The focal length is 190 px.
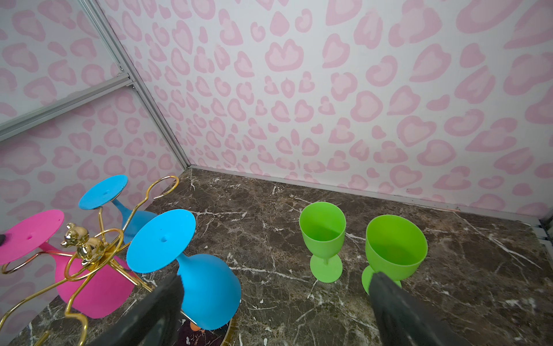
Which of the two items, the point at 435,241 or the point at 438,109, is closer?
the point at 438,109

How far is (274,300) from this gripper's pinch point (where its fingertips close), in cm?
39.6

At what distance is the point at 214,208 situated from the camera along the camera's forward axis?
0.682m

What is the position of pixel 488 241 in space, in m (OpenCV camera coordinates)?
(0.465, 0.136, 0.419)

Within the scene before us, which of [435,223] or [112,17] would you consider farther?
[112,17]

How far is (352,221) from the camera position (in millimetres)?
523

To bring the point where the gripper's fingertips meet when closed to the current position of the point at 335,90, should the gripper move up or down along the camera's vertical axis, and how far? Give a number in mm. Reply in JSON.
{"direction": "up", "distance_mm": 240}

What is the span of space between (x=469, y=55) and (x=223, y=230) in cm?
67.1

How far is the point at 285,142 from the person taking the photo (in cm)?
62.9

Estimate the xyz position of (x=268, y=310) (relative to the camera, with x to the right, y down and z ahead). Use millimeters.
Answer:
(-13, 276, 418)

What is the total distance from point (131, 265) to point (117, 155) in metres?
0.681

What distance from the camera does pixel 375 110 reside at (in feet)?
1.509

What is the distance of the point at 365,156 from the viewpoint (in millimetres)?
543

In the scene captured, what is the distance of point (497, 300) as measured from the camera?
1.147ft

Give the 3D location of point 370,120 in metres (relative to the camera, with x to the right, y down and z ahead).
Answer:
(0.237, -0.124, 0.477)

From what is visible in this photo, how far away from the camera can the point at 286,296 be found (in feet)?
1.414

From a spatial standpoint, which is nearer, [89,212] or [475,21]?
[475,21]

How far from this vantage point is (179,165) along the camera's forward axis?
94.5 centimetres

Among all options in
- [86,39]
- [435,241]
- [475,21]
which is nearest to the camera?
[475,21]

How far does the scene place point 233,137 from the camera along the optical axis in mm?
720

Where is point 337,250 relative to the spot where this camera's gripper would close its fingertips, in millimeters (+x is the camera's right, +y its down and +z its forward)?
(117, 81, 261)

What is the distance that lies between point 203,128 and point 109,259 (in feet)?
1.907

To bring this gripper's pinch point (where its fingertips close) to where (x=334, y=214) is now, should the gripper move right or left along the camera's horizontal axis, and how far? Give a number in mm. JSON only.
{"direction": "right", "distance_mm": 116}

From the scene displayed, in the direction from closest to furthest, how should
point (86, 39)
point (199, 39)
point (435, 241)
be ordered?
1. point (435, 241)
2. point (199, 39)
3. point (86, 39)

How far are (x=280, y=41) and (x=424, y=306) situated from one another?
0.600m

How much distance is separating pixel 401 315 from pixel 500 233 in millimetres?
578

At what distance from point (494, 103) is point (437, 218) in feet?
0.842
